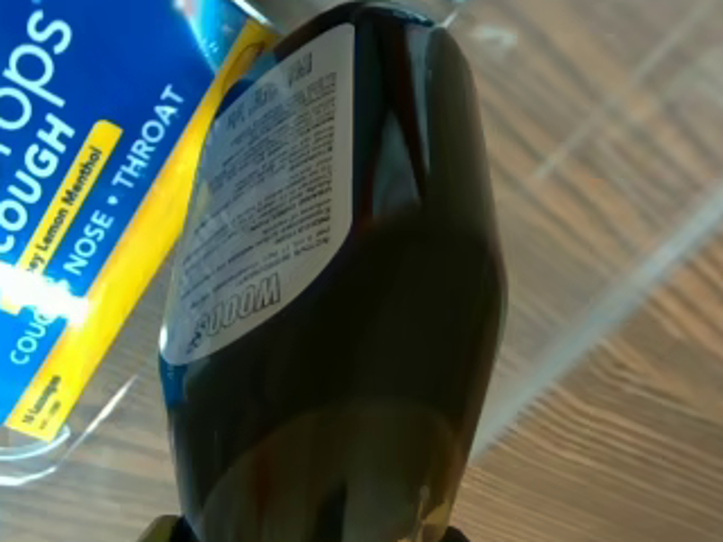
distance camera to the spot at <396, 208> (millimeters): 89
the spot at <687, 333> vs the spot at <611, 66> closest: spot at <611, 66>
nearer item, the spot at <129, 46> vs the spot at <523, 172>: spot at <129, 46>
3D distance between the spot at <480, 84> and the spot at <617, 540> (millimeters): 213
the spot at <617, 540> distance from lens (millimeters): 314
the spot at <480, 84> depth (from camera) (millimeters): 201
